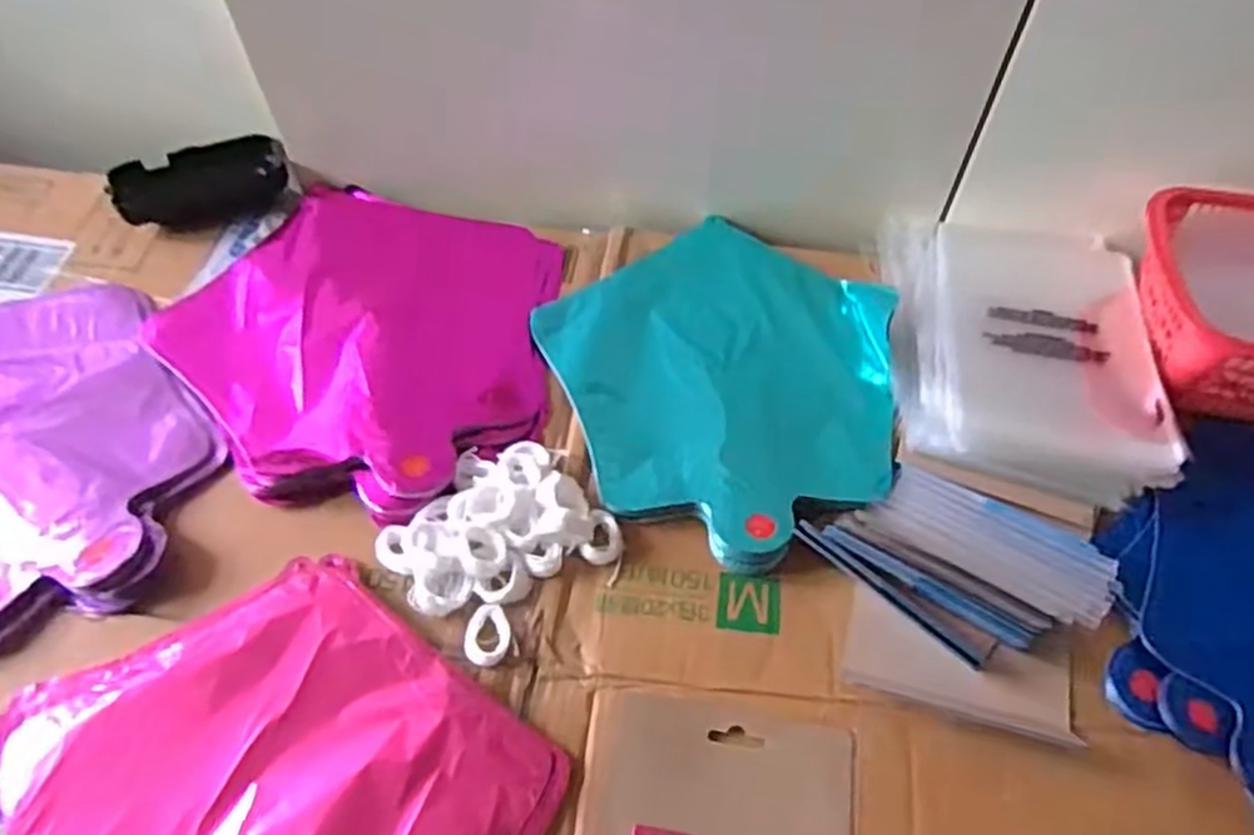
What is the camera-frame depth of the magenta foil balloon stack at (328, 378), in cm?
51.6
